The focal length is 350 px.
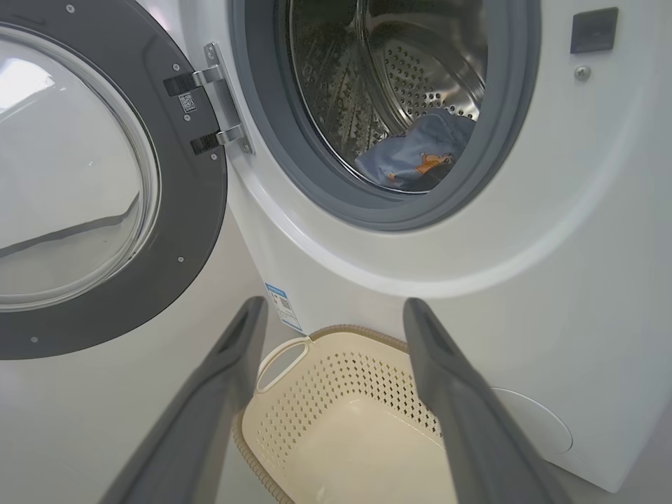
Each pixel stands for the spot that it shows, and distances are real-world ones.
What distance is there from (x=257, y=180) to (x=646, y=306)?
46.4cm

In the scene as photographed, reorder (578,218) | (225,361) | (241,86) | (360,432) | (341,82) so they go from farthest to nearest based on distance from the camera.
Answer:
(341,82), (360,432), (241,86), (578,218), (225,361)

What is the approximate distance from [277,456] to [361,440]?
0.419 feet

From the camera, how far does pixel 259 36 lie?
16.01 inches

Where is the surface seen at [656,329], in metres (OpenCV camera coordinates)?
(0.230, 0.055, 0.243)

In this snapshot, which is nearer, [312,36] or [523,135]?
[523,135]

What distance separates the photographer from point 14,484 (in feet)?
1.727

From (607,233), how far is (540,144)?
0.253ft

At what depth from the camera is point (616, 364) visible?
0.276 meters

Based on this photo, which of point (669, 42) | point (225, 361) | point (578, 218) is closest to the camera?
point (225, 361)

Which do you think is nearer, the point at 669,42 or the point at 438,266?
the point at 669,42

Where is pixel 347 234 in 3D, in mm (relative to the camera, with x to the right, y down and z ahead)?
(12, -23, 452)

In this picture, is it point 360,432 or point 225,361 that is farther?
point 360,432

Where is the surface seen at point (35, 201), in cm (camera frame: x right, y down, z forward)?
(-32.8, -5.6, 35.8)

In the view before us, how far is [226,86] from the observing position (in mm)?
451

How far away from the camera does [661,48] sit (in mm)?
179

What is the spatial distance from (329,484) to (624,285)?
1.390 ft

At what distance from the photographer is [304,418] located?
51.7 cm

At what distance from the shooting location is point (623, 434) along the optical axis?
30.6 cm

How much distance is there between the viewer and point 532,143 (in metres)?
0.258

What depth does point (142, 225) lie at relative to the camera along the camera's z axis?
0.432m

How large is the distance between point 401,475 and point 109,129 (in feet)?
1.835

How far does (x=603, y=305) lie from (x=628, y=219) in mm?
74
